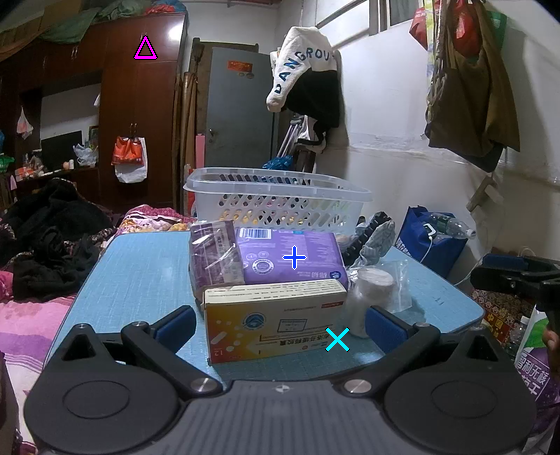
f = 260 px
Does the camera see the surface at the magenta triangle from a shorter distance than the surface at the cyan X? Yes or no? no
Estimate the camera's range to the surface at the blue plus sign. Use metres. 0.262 m
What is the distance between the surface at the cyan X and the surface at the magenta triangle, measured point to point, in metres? 2.767 m
